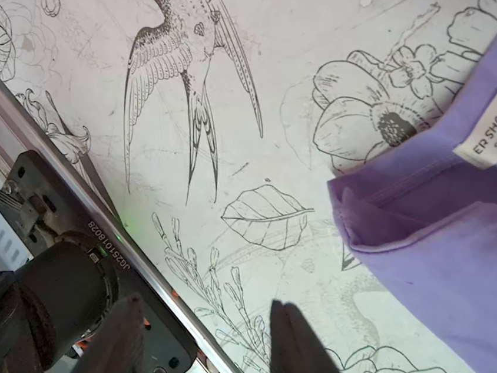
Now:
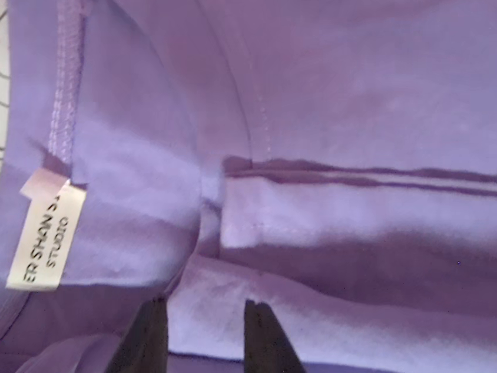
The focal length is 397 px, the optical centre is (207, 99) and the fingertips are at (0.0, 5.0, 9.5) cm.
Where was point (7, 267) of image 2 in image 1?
[464, 136]
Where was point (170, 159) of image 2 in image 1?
out of view
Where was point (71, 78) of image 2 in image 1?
out of view
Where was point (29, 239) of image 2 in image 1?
[487, 122]
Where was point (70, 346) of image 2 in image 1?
out of view
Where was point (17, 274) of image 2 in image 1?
[470, 143]
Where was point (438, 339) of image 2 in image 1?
out of view
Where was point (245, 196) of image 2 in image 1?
out of view
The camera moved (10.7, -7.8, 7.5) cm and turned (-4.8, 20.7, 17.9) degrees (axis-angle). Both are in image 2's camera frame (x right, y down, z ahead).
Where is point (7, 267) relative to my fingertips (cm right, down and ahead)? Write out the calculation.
Match in image 1: (464, 136)
Lens distortion: small
With the camera's turn undone = (464, 136) rotated by (4.8, -20.7, -17.9) degrees = (290, 51)
Shift in x = 290 - 7 = 283 px
Pixels from centre = 290 - 207 = 83 px
Depth = (focal length × move right - pixels from centre × move ahead) / shift = (397 × 10.7 - 83 × 7.5) / 283 = (4247.9 - 622.5) / 283 = 3625.4 / 283 = 12.8 cm
Right of the camera ≈ -6.4 cm
Down from the camera ≈ 5.1 cm
From the fingertips = (right, down, depth) - fingertips = (-6.4, 5.1, 12.8) - (0.0, 5.0, 9.5) = (-6.4, 0.1, 3.3) cm
Between the fingers? no
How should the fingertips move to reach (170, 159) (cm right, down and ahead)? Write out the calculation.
Match in image 1: out of view, so can't triangulate
Depth by eye ≈ 12.9 cm
Right of the camera = (x - centre x) × depth / focal length = (170 - 207) × 12.9 / 397 = -1.2 cm
Down from the camera = (y - centre y) × depth / focal length = (159 - 99) × 12.9 / 397 = 1.9 cm
From the fingertips = (right, down, depth) - fingertips = (-1.2, 1.9, 12.9) - (0.0, 5.0, 9.5) = (-1.2, -3.1, 3.4) cm
Between the fingers? no
